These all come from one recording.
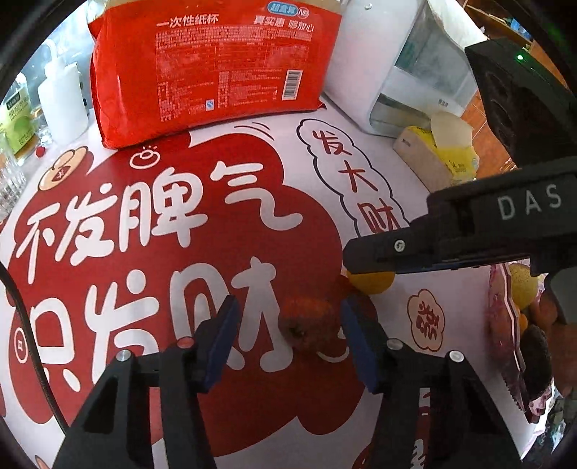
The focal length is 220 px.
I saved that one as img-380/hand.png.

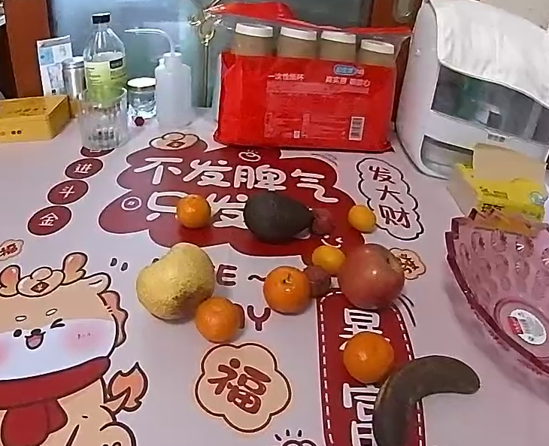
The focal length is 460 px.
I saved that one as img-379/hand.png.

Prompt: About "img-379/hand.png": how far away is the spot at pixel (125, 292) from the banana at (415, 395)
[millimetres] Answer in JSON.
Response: {"answer_mm": 293}

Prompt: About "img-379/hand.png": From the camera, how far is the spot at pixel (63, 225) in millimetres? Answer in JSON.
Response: {"answer_mm": 524}

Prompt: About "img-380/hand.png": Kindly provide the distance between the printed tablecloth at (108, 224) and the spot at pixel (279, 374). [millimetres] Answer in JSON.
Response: {"answer_mm": 163}

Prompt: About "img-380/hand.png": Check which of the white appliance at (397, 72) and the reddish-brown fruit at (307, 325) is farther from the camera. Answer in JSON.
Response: {"answer": "white appliance"}

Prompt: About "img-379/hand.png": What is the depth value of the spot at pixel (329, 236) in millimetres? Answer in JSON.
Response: {"answer_mm": 563}

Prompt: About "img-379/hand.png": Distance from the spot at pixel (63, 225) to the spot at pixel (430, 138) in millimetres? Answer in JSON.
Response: {"answer_mm": 552}

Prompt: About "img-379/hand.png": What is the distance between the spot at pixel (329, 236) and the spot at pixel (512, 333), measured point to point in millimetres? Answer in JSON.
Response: {"answer_mm": 247}

